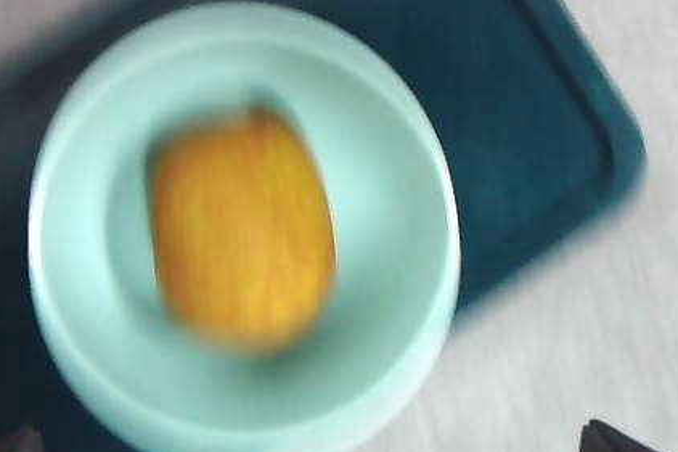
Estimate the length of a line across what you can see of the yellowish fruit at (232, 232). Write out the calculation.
True size: about 5.6 cm
Edge pixels: (153, 241), (329, 222)
Apparent size = sqrt((329 - 153)^2 + (241 - 222)^2) = 177 px
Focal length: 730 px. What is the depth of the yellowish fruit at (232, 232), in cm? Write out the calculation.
Distance = focal length * true size / apparent size = 730 * 5.6 / 177 = 23.1 cm
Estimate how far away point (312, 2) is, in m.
0.27
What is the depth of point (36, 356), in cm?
25.9
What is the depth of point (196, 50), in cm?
22.9
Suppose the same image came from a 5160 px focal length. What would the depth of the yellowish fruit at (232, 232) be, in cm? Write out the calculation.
Distance = focal length * true size / apparent size = 5160 * 5.6 / 177 = 163.3 cm
